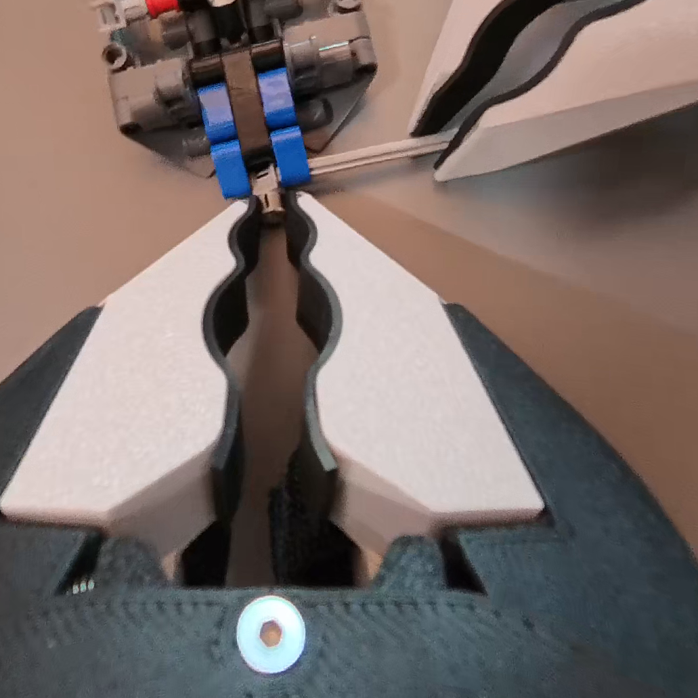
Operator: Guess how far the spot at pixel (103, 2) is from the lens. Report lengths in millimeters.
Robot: That's 123 millimetres.
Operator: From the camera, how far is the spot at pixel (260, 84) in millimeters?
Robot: Roughly 130 millimetres.
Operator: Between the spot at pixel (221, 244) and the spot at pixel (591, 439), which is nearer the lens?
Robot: Pretty sure it's the spot at pixel (591, 439).
